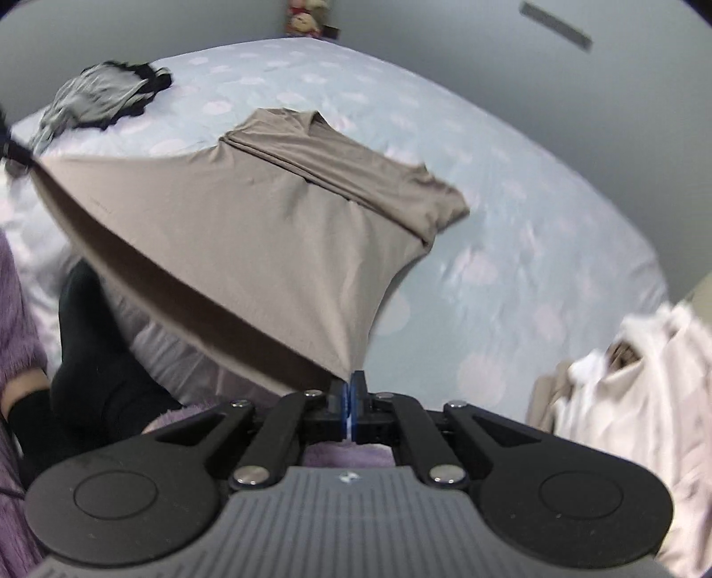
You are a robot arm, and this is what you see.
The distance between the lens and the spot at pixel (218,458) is 0.064 metres.
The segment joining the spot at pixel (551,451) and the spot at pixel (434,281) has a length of 0.401 metres.
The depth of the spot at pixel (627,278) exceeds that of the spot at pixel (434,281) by 0.174 metres.
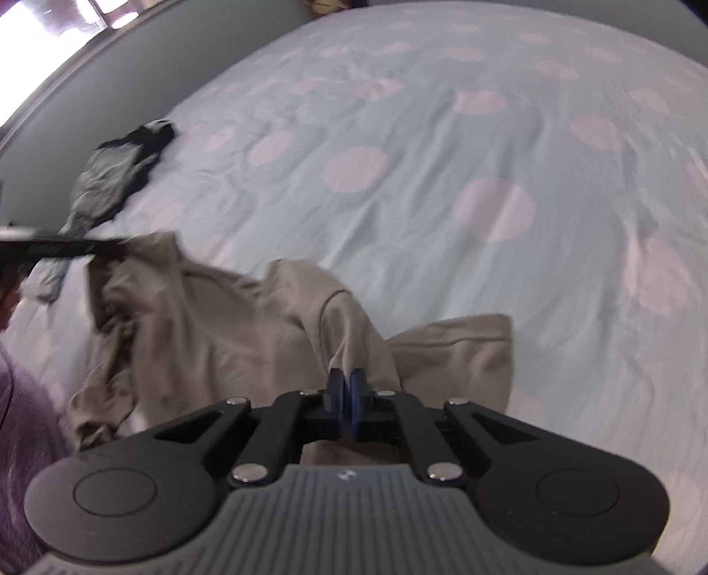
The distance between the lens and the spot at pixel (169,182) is 0.479 metres.
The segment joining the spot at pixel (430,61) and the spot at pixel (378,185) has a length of 0.319 metres.
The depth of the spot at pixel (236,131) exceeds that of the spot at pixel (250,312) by 0.237 metres.
